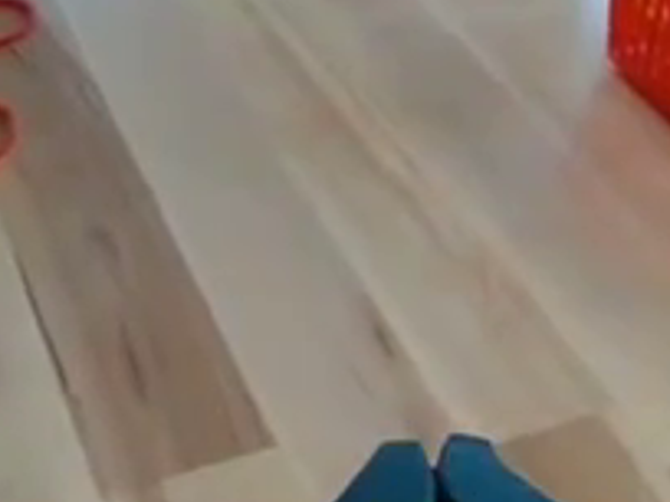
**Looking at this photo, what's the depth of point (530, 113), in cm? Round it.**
It's 37 centimeters away.

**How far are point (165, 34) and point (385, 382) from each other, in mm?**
roughly 171 millimeters

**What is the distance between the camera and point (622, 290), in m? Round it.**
About 0.31 meters.

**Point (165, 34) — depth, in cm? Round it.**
Close to 38 centimeters.

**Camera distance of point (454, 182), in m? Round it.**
Looks like 0.34 meters.

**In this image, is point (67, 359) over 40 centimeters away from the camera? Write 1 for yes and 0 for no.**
0

